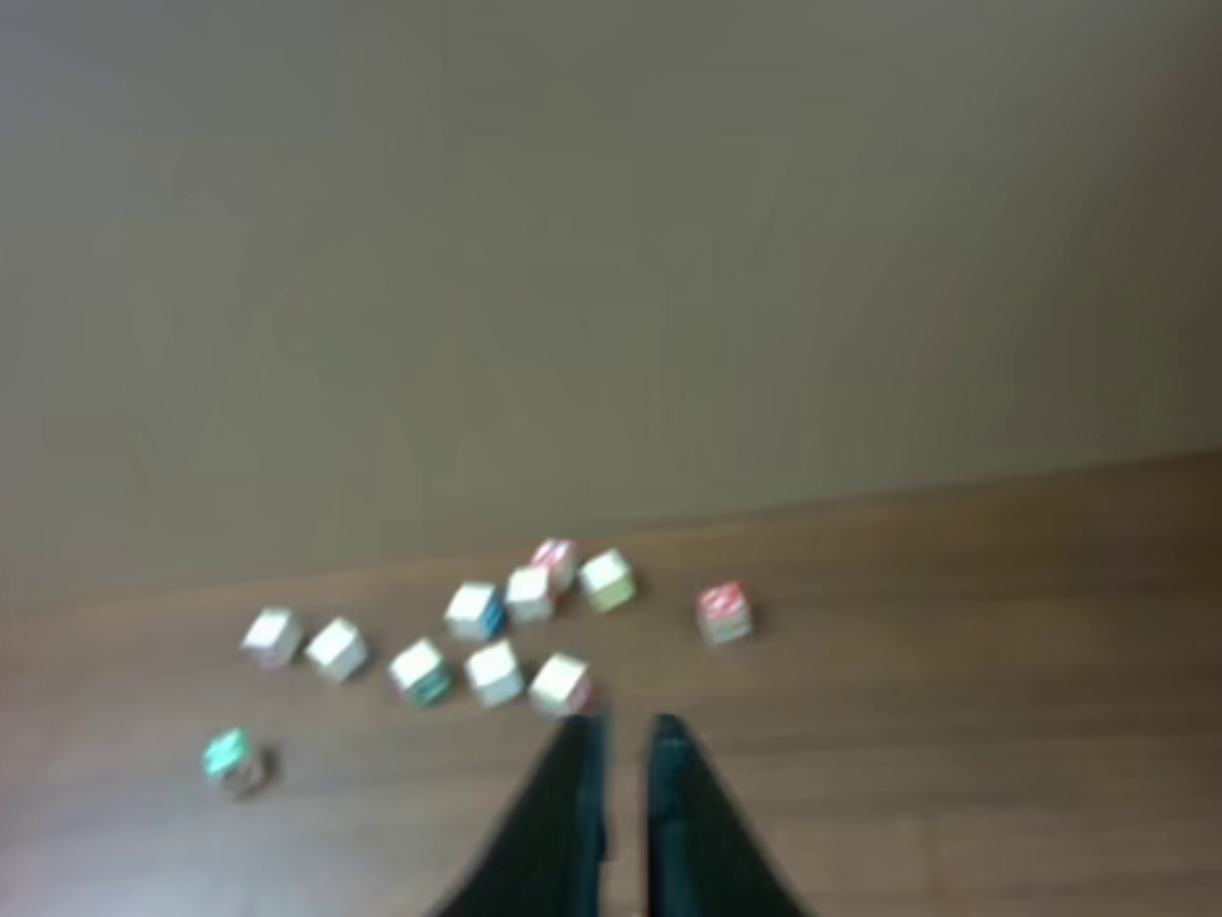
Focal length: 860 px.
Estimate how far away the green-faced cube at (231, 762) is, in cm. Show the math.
Real span ≈ 4.7 cm
Edge pixels: (218, 735), (246, 792)
Apparent span = √((246 − 218)² + (792 − 735)²) = 64 px
Distance = focal length × real span ÷ apparent span = 860 × 4.7 ÷ 64 = 63.2 cm
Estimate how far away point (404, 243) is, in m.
0.600
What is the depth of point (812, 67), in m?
0.526
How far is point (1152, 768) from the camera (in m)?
0.532
